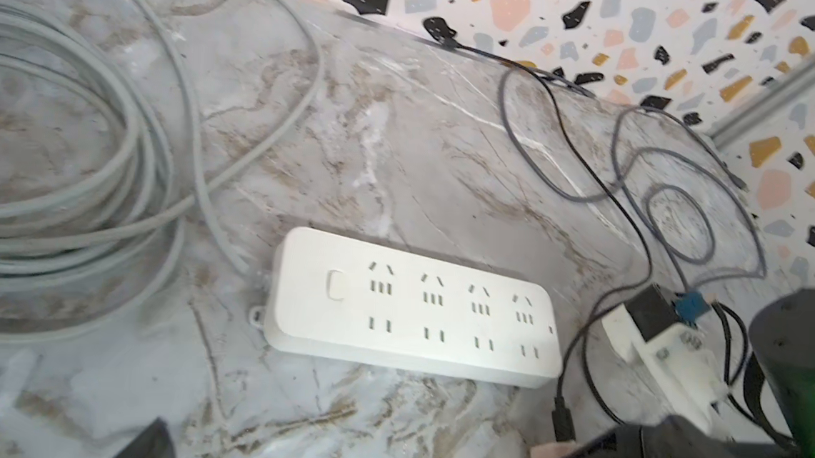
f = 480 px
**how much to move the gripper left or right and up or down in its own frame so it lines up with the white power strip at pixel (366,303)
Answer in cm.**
left by 3.2cm; down by 13.6cm

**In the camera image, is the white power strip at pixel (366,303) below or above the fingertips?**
above

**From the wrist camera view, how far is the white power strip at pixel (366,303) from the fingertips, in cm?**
roughly 23.9cm

